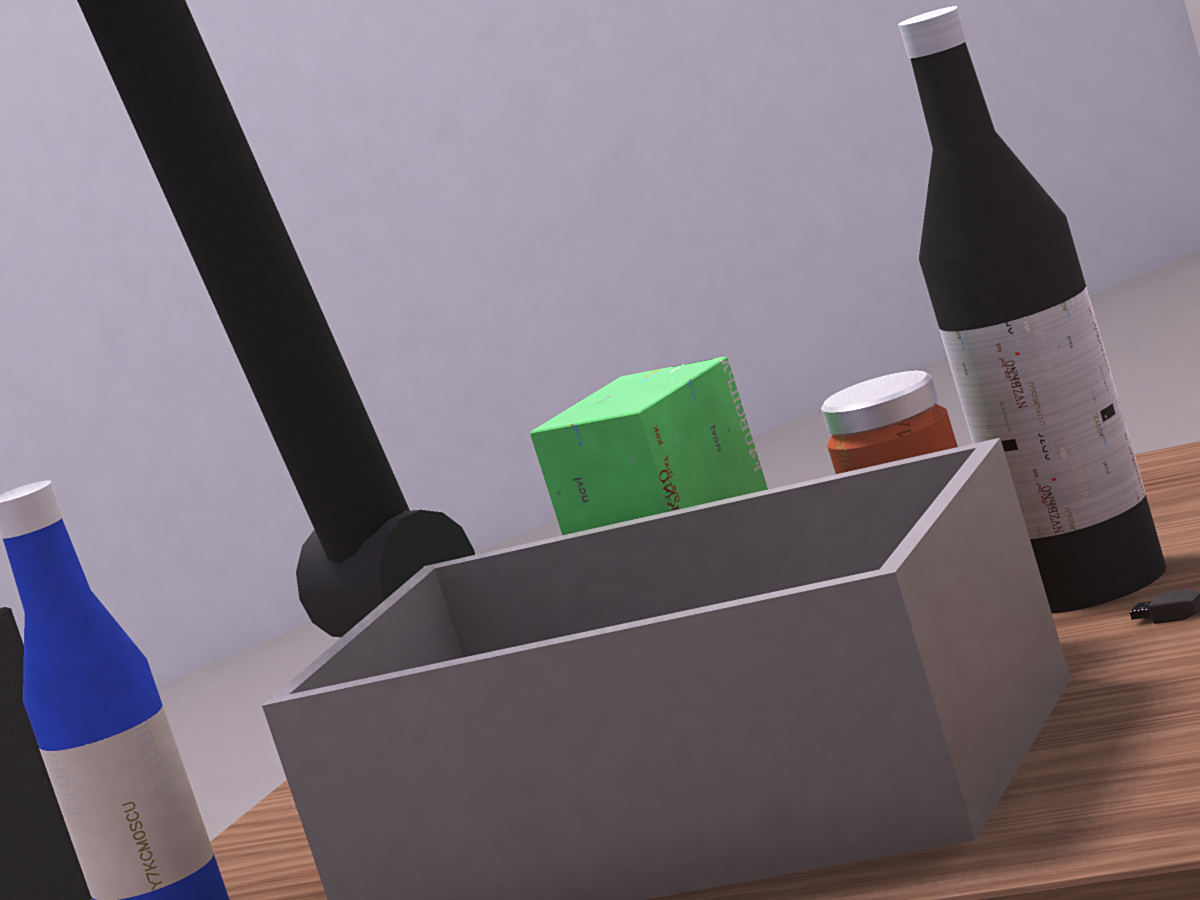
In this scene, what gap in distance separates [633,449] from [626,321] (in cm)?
379.1

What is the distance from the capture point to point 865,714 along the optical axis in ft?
4.939

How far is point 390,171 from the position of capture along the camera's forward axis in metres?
5.341

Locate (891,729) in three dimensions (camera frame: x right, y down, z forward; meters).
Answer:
(0.121, 0.116, 1.504)

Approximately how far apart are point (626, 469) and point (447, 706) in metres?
0.220

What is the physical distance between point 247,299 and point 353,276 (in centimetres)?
349.1

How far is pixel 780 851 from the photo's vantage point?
153.6 cm

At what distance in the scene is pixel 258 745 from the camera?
468.2 cm

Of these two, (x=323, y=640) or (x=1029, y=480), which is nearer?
(x=1029, y=480)

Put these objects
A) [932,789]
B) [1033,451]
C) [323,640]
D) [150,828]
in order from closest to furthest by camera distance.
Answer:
[932,789] → [150,828] → [1033,451] → [323,640]

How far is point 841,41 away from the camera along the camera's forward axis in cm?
567.9

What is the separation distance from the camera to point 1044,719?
5.360 ft

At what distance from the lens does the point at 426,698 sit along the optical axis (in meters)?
1.569

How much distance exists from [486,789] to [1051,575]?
14.33 inches

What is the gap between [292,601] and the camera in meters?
5.295

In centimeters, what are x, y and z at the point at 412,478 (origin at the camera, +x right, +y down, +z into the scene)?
(-27.9, 4.2, 537.4)

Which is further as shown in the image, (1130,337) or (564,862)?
(1130,337)
